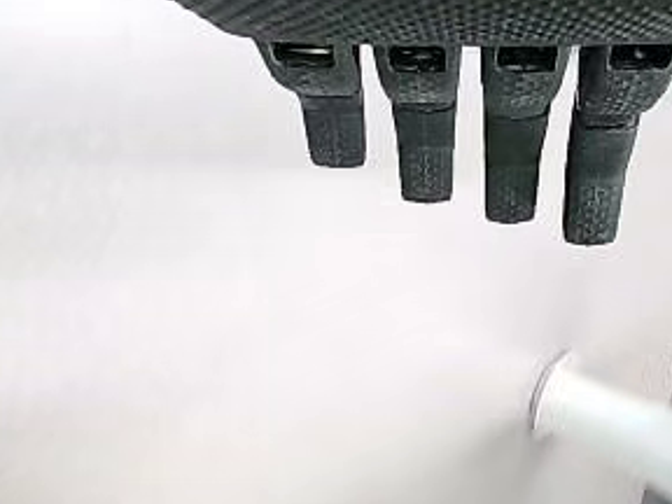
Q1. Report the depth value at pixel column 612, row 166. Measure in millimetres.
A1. approximately 141 millimetres

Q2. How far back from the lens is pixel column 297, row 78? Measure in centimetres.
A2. approximately 12.6 centimetres

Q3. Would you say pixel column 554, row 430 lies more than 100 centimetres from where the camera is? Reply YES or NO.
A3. YES

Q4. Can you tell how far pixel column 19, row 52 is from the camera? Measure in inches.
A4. approximately 26.4 inches

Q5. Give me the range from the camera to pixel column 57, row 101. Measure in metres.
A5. approximately 0.707 metres

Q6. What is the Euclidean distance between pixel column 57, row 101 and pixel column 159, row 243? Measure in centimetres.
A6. approximately 19.2 centimetres

